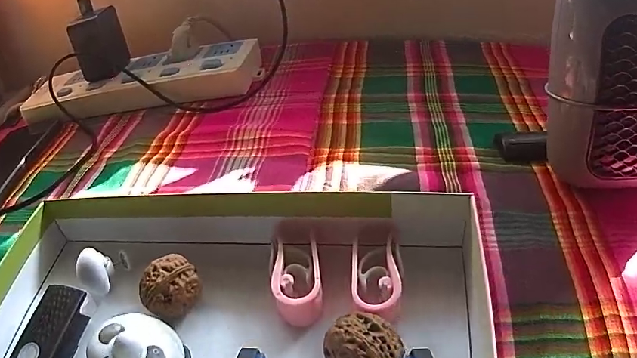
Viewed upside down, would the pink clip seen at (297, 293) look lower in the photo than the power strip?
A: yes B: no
B: no
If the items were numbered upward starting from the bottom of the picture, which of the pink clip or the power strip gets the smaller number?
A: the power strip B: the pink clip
B: the pink clip
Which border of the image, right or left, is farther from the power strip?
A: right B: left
A: right
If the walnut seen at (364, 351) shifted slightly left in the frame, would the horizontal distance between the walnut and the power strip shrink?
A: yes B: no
A: yes
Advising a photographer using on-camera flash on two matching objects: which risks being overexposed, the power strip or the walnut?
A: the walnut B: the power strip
A: the walnut
